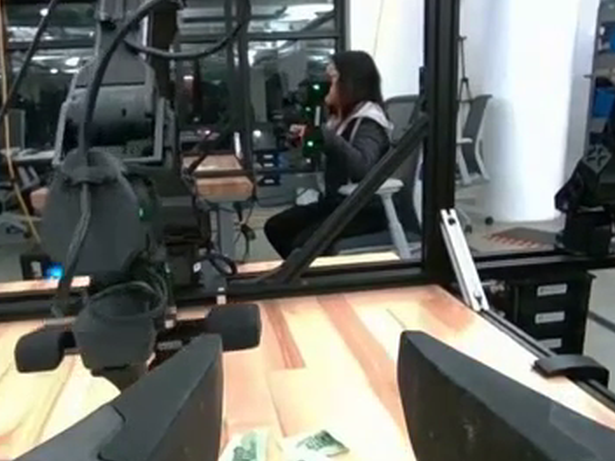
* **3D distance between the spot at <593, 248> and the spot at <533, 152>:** 3880 mm.
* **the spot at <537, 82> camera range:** 4410 mm.
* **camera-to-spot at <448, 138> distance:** 822 mm.
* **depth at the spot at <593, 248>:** 892 mm.
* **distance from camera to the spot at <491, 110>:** 4638 mm.
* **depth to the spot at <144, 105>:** 422 mm.
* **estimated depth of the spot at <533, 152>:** 4500 mm.
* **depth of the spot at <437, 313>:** 735 mm.
